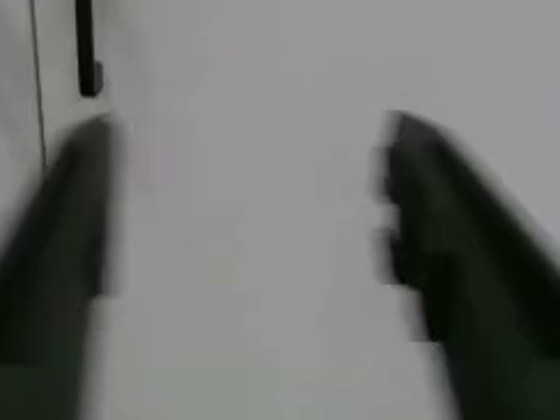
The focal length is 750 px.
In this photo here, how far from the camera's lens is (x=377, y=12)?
454mm

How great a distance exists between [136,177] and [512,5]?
0.874 feet

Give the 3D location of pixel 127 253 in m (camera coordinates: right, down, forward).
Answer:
(-0.115, 0.032, 0.548)

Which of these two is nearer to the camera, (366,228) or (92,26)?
(92,26)

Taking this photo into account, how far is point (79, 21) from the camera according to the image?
433 mm

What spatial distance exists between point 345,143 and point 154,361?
0.241 metres

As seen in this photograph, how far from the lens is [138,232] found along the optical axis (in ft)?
1.771

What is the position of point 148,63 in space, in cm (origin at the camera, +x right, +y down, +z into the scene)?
(-8.7, -9.5, 47.3)

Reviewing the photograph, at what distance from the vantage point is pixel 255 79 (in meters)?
0.477

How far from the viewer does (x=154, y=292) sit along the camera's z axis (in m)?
0.566

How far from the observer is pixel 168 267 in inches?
21.82

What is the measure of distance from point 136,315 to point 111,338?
1.24 inches

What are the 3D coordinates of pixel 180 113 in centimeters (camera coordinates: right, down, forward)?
(-6.9, -6.4, 49.1)

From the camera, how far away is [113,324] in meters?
0.581

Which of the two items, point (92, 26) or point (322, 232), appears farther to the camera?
point (322, 232)

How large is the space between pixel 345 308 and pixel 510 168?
0.155 metres

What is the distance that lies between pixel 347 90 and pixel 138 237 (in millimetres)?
185

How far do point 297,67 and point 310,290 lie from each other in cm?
17.2

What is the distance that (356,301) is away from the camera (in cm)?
56.2

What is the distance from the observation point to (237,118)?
49.2 cm

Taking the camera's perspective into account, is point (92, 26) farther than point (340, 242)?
No
